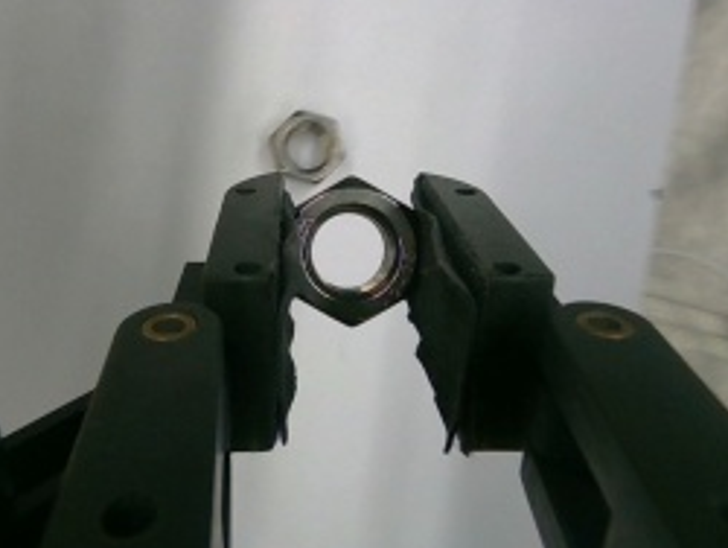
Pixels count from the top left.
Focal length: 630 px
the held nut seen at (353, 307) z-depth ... 4 in.
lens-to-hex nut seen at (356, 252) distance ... 8 in.
